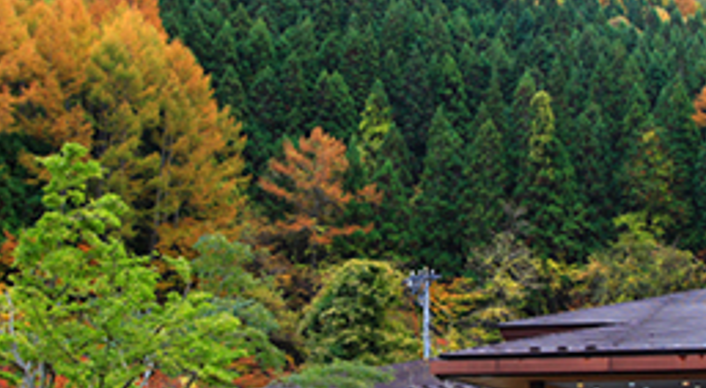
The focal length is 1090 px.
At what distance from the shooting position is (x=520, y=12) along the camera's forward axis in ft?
226

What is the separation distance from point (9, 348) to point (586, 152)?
130 ft

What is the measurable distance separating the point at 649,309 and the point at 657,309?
284 millimetres

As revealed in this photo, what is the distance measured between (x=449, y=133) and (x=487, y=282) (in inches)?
354

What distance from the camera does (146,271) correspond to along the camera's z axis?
37.1 ft

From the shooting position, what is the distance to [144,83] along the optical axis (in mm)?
44928

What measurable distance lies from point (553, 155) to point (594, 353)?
31.5 metres

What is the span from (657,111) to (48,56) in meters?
27.5

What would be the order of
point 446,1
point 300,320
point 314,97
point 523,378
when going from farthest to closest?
point 446,1
point 314,97
point 300,320
point 523,378

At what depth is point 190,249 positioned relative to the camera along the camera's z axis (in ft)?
139

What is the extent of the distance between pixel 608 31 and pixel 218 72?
2532 cm

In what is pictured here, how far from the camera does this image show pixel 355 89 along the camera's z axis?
55.3 m

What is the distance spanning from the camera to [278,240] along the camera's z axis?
46.1m

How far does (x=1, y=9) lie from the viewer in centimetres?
4159

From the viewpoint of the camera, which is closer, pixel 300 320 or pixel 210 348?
pixel 210 348

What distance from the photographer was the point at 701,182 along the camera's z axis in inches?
1864

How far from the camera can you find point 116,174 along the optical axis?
138ft

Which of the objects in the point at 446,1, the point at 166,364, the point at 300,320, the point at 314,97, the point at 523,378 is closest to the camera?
the point at 166,364

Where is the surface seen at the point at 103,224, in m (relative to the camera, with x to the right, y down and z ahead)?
(-2.52, 0.30, 11.19)

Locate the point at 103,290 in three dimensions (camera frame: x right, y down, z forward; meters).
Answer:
(-2.53, 0.97, 11.25)

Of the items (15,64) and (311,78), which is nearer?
(15,64)

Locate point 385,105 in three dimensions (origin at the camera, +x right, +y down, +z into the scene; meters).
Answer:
(1.62, -4.26, 52.81)

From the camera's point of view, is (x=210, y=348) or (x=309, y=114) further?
(x=309, y=114)
